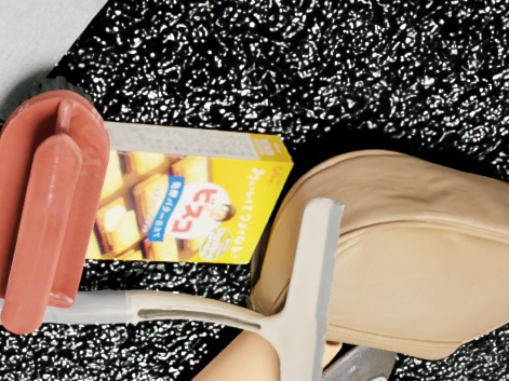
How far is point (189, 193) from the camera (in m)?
0.60
